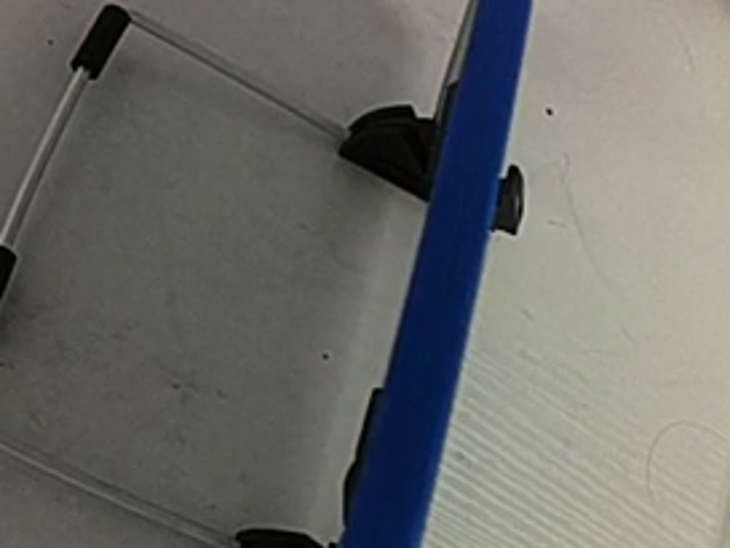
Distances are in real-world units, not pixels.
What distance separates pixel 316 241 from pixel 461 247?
9.58 inches

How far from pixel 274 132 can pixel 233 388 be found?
3.84 inches

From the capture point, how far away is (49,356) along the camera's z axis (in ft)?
0.84

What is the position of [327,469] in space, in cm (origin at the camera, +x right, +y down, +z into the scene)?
(-1.2, 6.3, 28.8)

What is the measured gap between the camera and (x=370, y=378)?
0.31m

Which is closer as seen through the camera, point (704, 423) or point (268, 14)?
point (268, 14)

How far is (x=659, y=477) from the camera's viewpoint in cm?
35.7

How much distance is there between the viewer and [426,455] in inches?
2.71

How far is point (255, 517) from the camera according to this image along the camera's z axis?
27.0cm

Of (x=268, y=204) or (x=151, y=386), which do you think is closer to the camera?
(x=151, y=386)

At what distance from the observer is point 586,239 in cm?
38.4

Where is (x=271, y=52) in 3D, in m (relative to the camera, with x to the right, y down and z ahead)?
(-0.035, -0.084, 0.337)

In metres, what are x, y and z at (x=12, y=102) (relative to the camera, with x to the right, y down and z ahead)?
(-0.114, -0.057, 0.278)

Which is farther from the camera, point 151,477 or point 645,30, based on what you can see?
point 645,30

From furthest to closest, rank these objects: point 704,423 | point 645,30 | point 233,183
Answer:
point 645,30 > point 704,423 > point 233,183

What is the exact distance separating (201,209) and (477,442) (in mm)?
126

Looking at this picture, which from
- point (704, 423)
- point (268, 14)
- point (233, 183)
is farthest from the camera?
point (704, 423)

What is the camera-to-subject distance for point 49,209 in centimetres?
27.2

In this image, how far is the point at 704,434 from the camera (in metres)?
0.38

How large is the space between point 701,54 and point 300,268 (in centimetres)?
30.7

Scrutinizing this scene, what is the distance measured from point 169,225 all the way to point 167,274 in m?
0.02

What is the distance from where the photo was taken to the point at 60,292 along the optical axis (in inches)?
10.43

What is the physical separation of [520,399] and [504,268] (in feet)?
0.17
